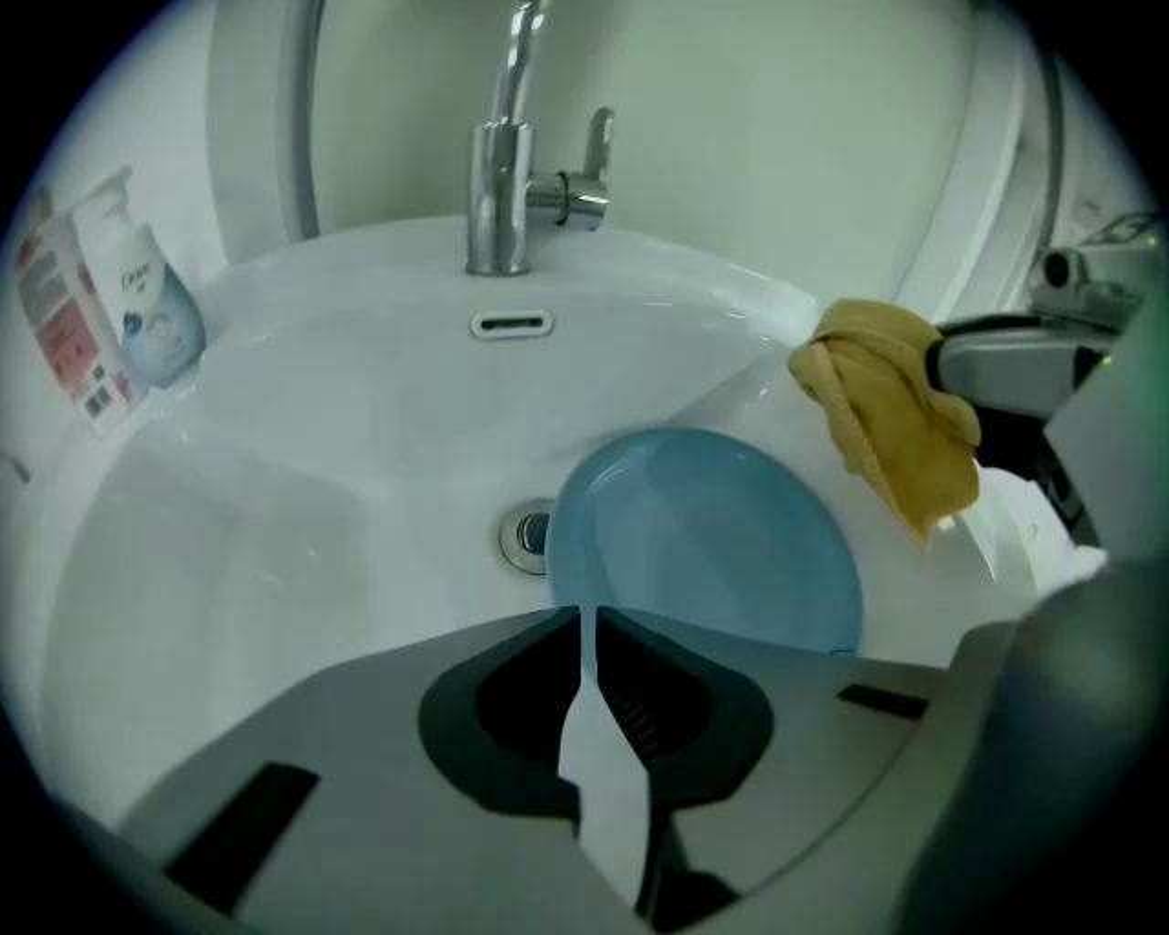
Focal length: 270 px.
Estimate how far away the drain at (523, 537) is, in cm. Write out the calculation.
Real size ~ 5.2 cm
Opposite edges: (519, 568), (528, 501)
Size in pixels = sqrt((528 - 519)**2 + (568 - 501)**2) = 68 px
Depth = focal length * real size / size in pixels = 270 * 5.2 / 68 = 20.6 cm
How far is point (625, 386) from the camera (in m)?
0.23
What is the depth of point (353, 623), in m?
0.13
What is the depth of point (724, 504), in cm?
23.5
